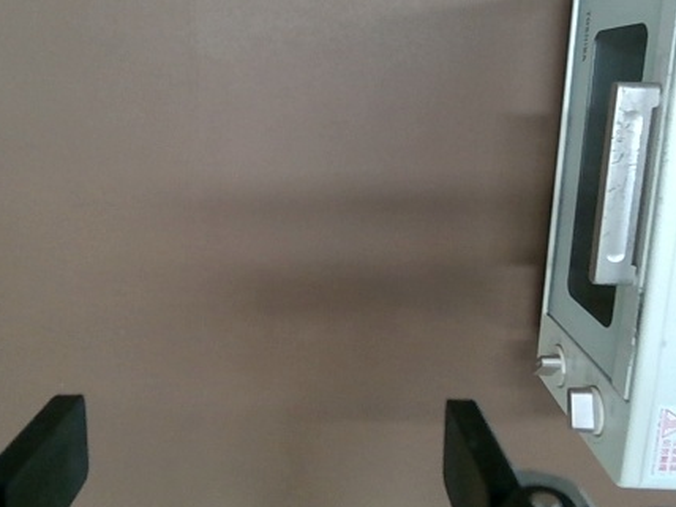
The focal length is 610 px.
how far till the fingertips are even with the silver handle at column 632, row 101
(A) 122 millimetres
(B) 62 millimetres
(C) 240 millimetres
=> C
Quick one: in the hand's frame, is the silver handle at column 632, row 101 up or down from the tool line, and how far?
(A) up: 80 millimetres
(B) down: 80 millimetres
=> A
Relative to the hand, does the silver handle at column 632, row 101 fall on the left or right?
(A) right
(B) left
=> A
